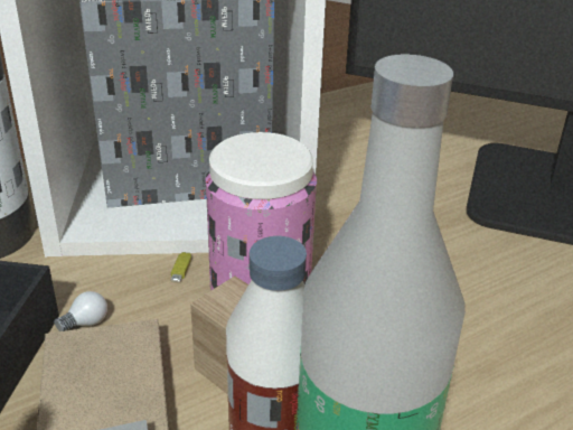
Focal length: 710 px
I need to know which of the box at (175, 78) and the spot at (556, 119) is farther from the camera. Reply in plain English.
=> For the box at (175, 78) versus the spot at (556, 119), the deeper object is the spot at (556, 119).
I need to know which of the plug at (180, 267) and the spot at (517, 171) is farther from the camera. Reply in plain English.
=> For the plug at (180, 267) versus the spot at (517, 171), the deeper object is the spot at (517, 171).
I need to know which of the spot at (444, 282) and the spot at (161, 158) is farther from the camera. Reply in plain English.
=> For the spot at (444, 282) versus the spot at (161, 158), the deeper object is the spot at (161, 158).
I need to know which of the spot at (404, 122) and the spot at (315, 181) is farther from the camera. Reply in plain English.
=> For the spot at (404, 122) versus the spot at (315, 181), the deeper object is the spot at (315, 181).
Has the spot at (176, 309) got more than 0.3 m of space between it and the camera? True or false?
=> true
